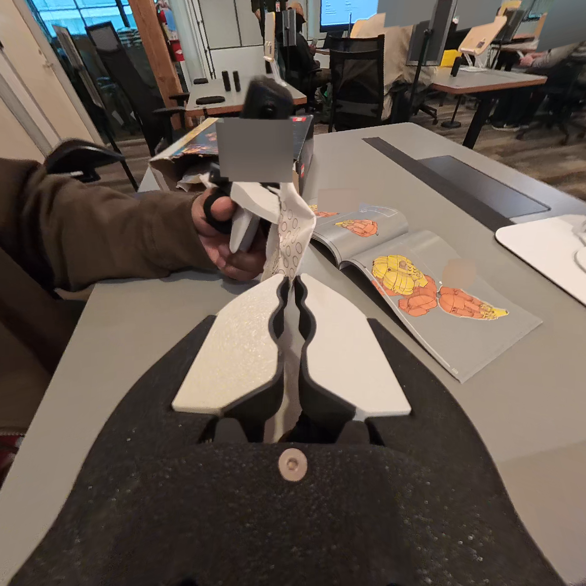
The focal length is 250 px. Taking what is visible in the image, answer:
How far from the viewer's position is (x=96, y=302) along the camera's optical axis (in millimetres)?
308

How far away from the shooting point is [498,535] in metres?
0.044

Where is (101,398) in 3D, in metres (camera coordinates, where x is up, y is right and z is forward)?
(-0.097, -0.176, 0.226)

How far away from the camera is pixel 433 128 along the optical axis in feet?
10.762

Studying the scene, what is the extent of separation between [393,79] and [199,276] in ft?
7.752

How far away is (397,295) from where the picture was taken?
26.9 centimetres

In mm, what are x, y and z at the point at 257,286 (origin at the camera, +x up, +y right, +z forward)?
(3, -16, 115)

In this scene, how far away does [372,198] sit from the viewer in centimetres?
44.7

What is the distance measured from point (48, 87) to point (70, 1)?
3.149 m

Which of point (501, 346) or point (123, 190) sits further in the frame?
point (123, 190)

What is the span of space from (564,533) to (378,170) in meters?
0.555

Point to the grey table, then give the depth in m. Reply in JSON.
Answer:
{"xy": [133, 317], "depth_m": 0.290}

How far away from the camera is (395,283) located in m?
0.275

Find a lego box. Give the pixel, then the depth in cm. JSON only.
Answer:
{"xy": [304, 142], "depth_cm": 45.0}

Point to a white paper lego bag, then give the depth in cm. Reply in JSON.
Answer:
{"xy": [290, 241], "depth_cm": 14.0}

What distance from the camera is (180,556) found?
0.127 ft

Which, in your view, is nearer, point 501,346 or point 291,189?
point 291,189

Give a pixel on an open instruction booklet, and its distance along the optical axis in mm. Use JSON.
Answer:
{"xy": [412, 285], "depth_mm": 277}

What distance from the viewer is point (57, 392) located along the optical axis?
0.232 metres

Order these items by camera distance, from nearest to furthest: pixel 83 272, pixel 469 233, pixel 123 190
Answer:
pixel 83 272 < pixel 469 233 < pixel 123 190

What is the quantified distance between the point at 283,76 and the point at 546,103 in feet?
10.601

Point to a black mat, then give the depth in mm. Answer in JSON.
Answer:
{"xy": [475, 187], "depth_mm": 456}
